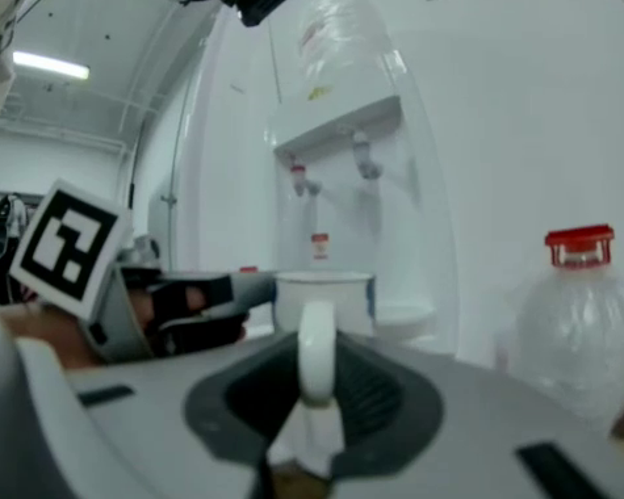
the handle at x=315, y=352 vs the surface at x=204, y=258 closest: handle at x=315, y=352
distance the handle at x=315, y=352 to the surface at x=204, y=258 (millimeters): 694
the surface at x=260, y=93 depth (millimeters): 772
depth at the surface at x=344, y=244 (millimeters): 305
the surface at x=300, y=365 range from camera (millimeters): 91
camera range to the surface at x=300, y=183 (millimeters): 295
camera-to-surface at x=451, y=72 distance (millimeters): 336
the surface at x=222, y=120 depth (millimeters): 739
